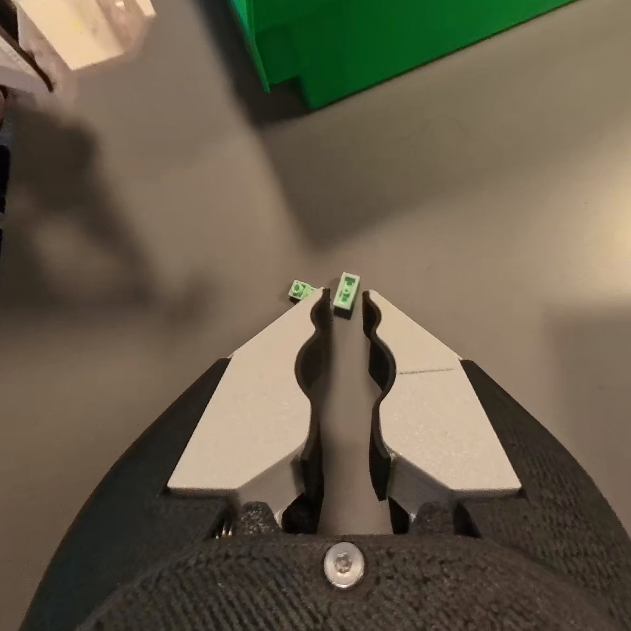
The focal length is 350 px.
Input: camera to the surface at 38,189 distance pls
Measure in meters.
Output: 0.202 m
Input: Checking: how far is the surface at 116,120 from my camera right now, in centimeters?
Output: 20.3 cm
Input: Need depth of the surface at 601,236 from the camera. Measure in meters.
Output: 0.146 m
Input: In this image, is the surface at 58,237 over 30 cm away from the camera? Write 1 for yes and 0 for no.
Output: 0
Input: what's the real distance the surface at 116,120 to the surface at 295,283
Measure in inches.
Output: 5.5 in
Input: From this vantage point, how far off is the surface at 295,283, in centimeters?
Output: 16.2 cm
